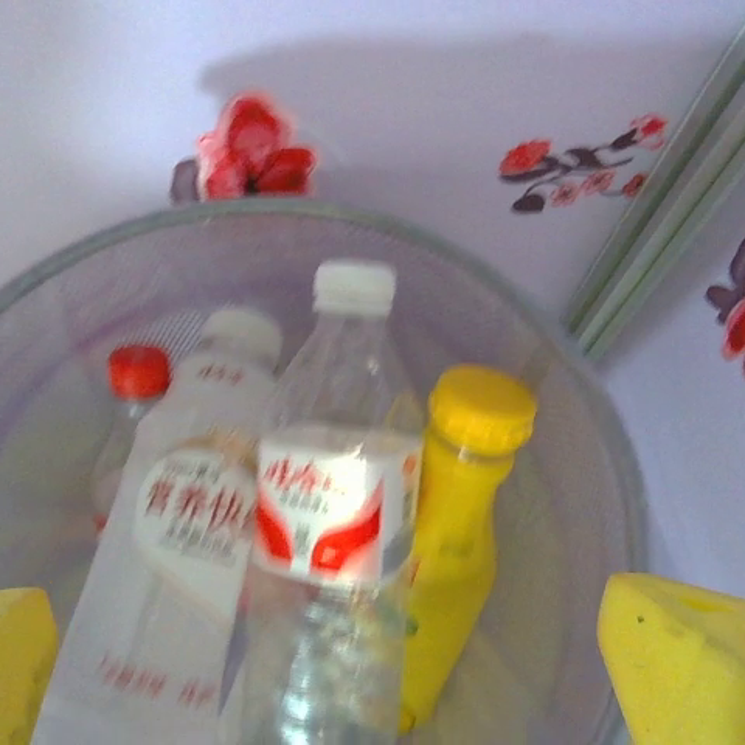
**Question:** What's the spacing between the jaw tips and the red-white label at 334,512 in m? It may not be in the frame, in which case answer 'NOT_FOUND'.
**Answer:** 0.124

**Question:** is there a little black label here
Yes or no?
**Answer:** No.

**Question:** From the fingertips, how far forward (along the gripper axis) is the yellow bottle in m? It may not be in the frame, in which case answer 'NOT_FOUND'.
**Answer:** 0.135

